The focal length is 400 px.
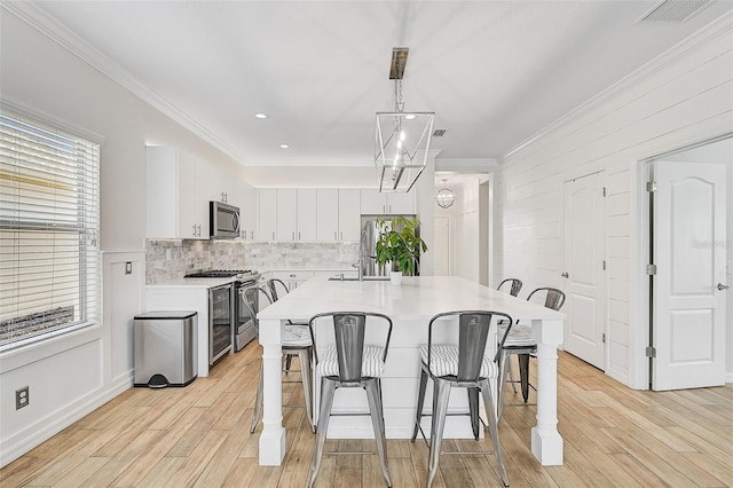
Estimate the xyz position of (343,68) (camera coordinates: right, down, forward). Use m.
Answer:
(-0.19, -1.43, 3.26)

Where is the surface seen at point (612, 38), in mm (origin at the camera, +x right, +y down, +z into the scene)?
(1728, -1446, 2814)

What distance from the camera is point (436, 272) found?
10992 mm

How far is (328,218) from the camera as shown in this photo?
6.58 metres

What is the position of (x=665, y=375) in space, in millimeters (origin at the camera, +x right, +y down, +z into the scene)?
(2580, 1130, 3447)

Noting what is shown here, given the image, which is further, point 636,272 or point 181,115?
point 181,115

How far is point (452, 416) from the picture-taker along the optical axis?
2.61 m

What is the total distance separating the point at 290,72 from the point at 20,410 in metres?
2.97

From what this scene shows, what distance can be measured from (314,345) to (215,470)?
0.88 meters

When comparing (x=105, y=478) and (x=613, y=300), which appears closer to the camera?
(x=105, y=478)

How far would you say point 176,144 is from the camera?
439 centimetres

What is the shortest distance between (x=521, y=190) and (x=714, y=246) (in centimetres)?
270

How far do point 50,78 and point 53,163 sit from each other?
0.56 meters

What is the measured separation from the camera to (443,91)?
3760 millimetres

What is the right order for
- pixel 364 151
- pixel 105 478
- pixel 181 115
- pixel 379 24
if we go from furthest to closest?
pixel 364 151, pixel 181 115, pixel 379 24, pixel 105 478

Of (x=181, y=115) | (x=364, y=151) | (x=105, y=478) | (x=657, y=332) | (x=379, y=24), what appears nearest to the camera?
(x=105, y=478)

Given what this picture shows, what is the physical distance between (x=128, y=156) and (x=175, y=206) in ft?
1.91

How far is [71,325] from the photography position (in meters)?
2.88

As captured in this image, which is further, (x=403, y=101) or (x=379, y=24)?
(x=403, y=101)

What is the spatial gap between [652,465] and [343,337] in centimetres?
193

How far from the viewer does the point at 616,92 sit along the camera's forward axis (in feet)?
12.1

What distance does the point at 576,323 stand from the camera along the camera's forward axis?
4.48 metres

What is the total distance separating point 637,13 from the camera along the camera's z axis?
250 cm
